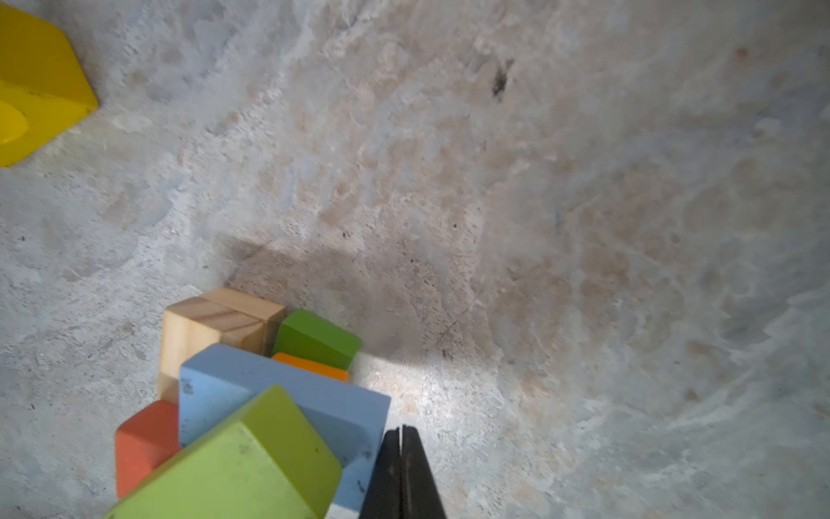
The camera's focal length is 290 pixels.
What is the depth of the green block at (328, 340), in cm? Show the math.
Physical size ≈ 3.1 cm
Edges: (278, 330), (359, 347)
Size in the image = √((359 − 278)² + (347 − 330)²) = 83 px
Distance = focal length × physical size ÷ size in the image = 290 × 3.1 ÷ 83 = 10.8 cm
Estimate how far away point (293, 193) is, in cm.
11.3
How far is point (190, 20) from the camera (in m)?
0.10
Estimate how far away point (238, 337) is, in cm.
9.8
